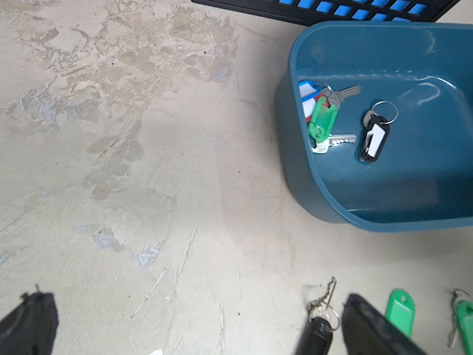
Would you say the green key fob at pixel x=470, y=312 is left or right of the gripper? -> right
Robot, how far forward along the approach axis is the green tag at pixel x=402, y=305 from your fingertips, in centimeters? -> about 10.2 cm
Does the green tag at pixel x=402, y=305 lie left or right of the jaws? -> right
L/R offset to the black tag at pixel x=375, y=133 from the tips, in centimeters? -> right by 17.5 cm
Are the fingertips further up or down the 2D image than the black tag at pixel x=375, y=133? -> down
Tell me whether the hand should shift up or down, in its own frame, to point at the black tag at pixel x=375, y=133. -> down
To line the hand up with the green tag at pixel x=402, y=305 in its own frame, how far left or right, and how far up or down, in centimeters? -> right by 17.1 cm / down by 14.1 cm
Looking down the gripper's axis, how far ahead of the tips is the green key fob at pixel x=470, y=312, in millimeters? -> about 102 mm
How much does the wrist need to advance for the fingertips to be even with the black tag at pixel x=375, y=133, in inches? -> about 7.9 in
